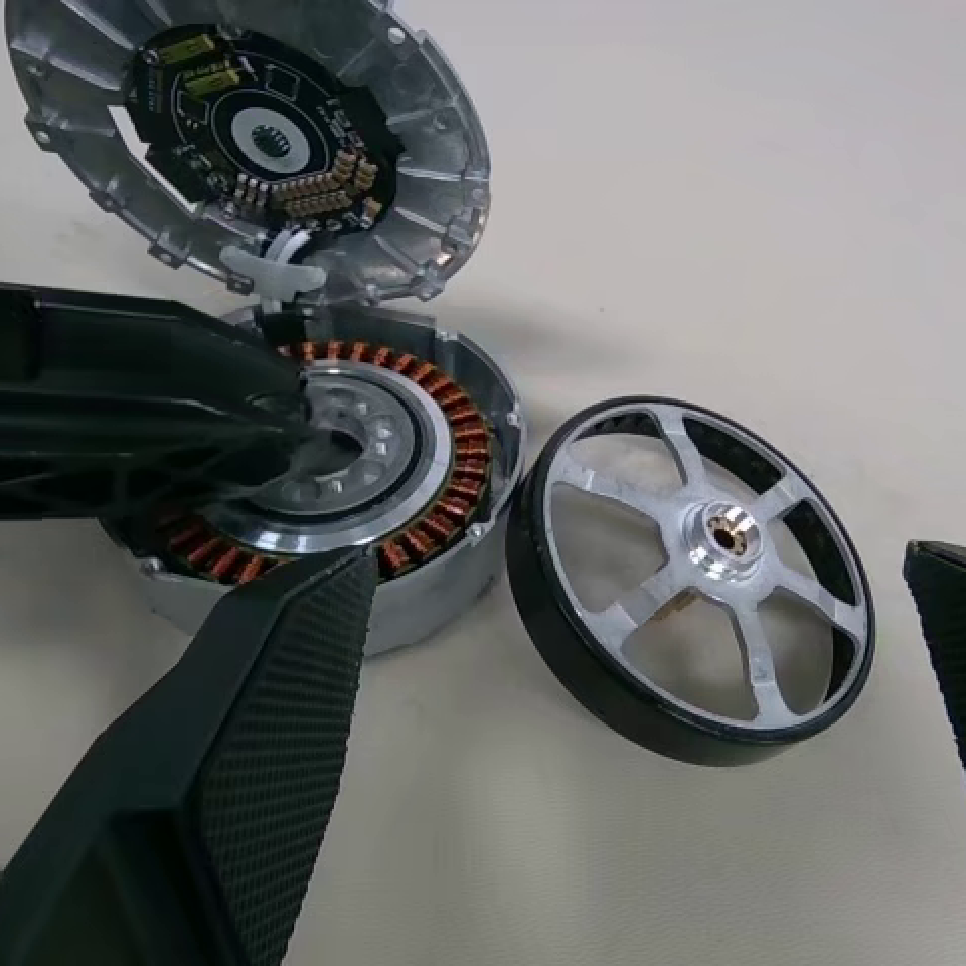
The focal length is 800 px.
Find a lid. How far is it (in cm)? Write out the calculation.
Location: (290, 149)
Opposite edges: (57, 154), (488, 154)
Span in the image = 488 - 57 = 431 px
True span: about 9.2 cm
Distance = focal length * true span / span in the image = 800 * 9.2 / 431 = 17.1 cm
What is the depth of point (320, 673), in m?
0.082
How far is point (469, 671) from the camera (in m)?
0.173
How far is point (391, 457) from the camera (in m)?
0.178
